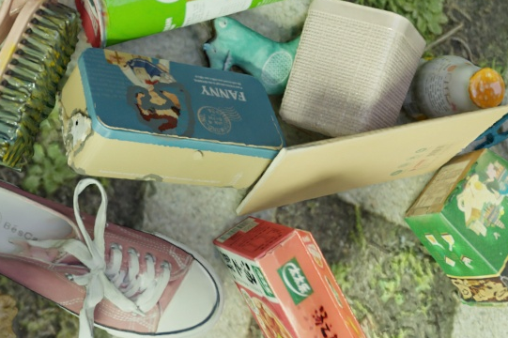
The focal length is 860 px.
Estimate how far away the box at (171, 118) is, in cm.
68.0
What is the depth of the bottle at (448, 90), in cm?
77.9
